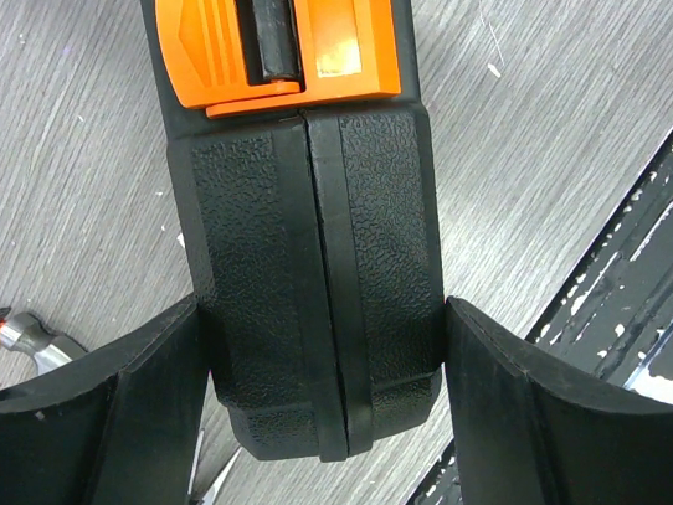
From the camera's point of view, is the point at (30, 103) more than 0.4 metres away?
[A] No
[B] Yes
A
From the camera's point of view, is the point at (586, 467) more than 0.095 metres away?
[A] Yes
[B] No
B
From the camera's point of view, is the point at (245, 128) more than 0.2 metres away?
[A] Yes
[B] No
B
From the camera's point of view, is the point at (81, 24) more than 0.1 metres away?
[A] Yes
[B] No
A
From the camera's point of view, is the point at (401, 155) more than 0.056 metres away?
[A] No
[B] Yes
B
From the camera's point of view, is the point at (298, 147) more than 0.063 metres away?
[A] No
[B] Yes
B
